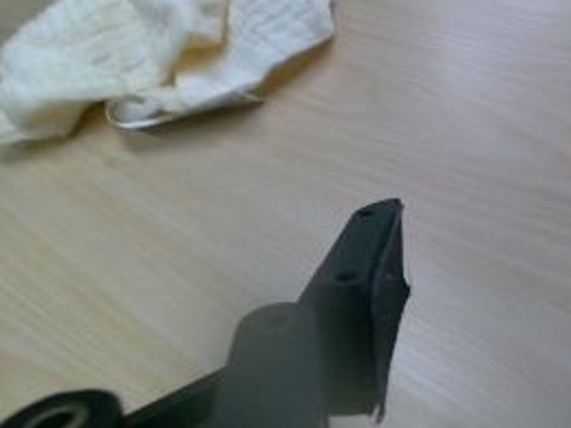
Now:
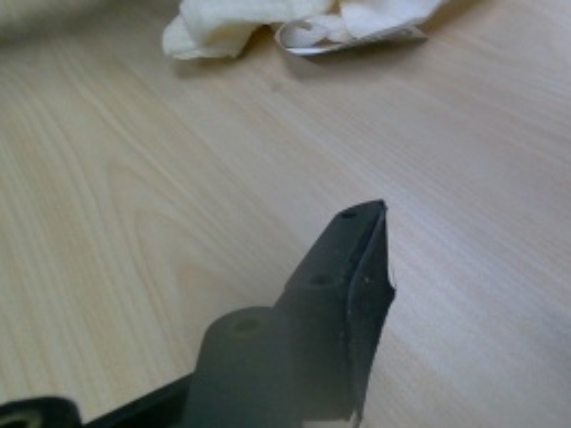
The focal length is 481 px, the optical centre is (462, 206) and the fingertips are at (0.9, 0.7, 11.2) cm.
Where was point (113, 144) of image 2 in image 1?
out of view
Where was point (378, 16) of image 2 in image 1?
[211, 84]
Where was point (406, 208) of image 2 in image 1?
[239, 265]
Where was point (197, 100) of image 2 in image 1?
[21, 184]
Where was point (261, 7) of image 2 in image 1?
[88, 85]
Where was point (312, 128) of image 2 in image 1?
[147, 199]
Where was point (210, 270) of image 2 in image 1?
[27, 360]
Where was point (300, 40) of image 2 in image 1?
[133, 114]
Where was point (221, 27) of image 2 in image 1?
[43, 108]
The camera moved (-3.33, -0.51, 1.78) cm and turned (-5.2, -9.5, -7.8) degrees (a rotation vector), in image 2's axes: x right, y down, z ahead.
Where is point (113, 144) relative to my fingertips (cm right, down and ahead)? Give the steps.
Match in image 1: out of view, so can't triangulate
Depth ≈ 22.6 cm
Right of the camera ≈ -16.6 cm
Down from the camera ≈ -3.0 cm
Offset = (right, down, depth) - fingertips = (-16.6, -3.0, 22.6) - (0.9, 0.7, 11.2) = (-17.5, -3.7, 11.4) cm
If I closed now, would that point be between the fingertips? no
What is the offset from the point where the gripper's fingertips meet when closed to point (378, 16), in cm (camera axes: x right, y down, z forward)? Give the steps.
Match in image 1: (211, 84)
Lens distortion: small
With the camera's turn undone = (211, 84) rotated by (5.2, 9.5, 7.8) degrees = (320, 19)
Shift in x = 320 - 378 = -58 px
Pixels from centre = 320 - 462 = -142 px
Depth = (focal length × move right - pixels from centre × move ahead) / shift = (481 × (-3.33) - (-142) × 1.78) / (-58) = (-1601.73 - (-252.76)) / (-58) = -1348.97 / (-58) = 23.3 cm
Right of the camera = (x - centre x) × depth / focal length = (378 - 462) × 23.3 / 481 = -4.1 cm
Down from the camera = (y - centre y) × depth / focal length = (16 - 206) × 23.3 / 481 = -9.2 cm
Offset = (right, down, depth) - fingertips = (-4.1, -9.2, 23.3) - (0.9, 0.7, 11.2) = (-5.0, -9.9, 12.1) cm
If I closed now, would that point be between the fingertips? no
